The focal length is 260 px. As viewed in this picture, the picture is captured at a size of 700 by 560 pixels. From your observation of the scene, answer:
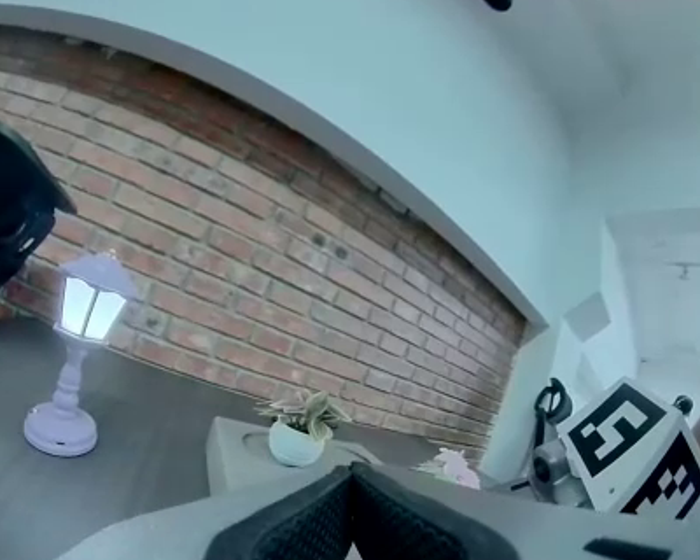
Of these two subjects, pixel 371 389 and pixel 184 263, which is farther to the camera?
pixel 371 389

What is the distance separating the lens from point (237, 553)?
0.119ft

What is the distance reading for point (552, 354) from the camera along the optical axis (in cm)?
101.6

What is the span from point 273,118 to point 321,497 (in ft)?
2.627

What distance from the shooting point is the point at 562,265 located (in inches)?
45.24

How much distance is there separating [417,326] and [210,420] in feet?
2.174

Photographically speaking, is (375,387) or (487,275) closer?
(375,387)

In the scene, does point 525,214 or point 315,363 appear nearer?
point 315,363

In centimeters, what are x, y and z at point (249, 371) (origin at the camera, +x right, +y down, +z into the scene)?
(-24.0, 21.3, 57.4)

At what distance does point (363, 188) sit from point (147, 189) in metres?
0.554

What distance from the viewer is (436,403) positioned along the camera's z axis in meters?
0.862

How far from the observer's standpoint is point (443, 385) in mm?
885

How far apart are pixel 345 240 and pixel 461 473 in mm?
607

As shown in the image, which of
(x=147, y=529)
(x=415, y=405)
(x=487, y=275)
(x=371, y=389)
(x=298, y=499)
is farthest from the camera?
(x=487, y=275)

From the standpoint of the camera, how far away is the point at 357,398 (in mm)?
708

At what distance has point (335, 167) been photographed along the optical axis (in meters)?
0.737

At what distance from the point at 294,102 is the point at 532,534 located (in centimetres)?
72.4

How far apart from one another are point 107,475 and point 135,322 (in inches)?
16.45

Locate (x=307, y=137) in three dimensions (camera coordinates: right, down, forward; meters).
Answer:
(-0.106, -0.372, 0.662)

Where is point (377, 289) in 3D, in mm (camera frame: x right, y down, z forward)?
(79, 27, 773)

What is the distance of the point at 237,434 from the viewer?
0.246m

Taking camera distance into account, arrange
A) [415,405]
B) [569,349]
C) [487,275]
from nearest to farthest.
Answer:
[415,405]
[487,275]
[569,349]

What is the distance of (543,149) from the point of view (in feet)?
3.916
